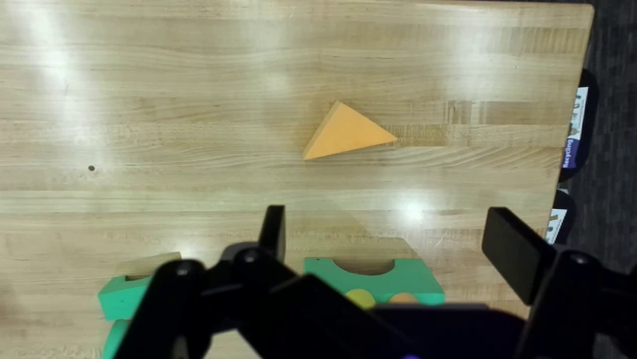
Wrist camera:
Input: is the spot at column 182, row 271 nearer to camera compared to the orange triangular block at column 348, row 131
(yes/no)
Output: Yes
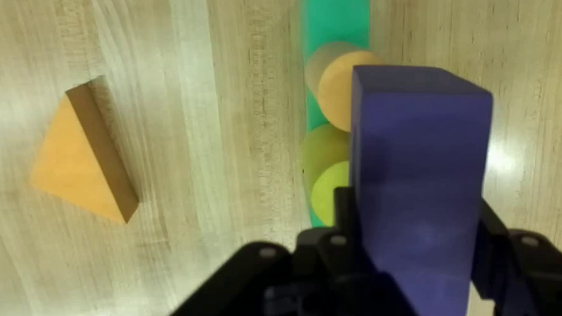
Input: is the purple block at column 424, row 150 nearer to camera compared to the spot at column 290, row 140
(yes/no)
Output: Yes
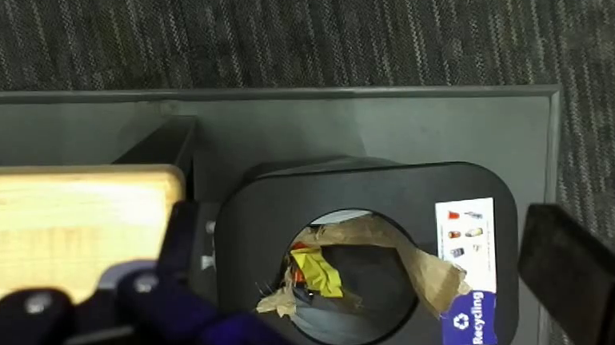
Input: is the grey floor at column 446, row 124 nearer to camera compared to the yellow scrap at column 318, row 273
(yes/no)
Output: No
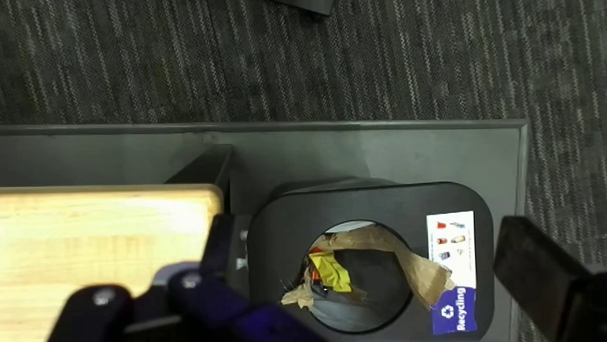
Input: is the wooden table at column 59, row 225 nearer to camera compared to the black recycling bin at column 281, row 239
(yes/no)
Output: Yes
